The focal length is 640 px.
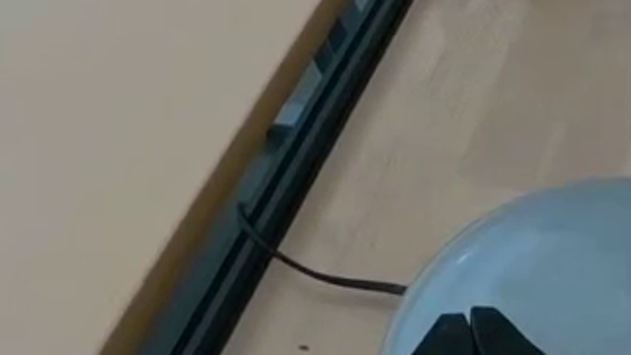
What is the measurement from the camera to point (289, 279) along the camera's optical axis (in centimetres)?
35.6

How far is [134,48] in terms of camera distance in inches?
19.43

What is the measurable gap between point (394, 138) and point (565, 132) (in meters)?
0.101

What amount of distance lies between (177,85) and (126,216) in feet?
0.339

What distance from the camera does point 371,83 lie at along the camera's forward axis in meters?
0.421

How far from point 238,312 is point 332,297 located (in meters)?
0.055

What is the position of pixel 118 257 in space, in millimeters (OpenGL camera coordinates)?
(-107, -45, -366)

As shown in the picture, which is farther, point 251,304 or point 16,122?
point 16,122

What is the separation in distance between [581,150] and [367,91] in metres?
0.145

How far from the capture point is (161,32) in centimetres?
49.3

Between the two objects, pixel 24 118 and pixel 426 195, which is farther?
pixel 24 118

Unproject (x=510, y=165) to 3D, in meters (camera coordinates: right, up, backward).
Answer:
(0.109, 0.007, -0.345)

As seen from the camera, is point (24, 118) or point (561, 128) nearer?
point (561, 128)

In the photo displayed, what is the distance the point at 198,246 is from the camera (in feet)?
1.232

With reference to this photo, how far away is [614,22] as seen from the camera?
0.377 metres

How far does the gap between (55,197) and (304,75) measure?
6.80 inches

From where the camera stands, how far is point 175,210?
370 mm

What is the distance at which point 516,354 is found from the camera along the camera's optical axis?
82 mm

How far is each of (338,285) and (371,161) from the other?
0.267 feet

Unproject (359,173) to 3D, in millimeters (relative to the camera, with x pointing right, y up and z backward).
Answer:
(27, 2, -379)

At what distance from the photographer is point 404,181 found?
36.5cm
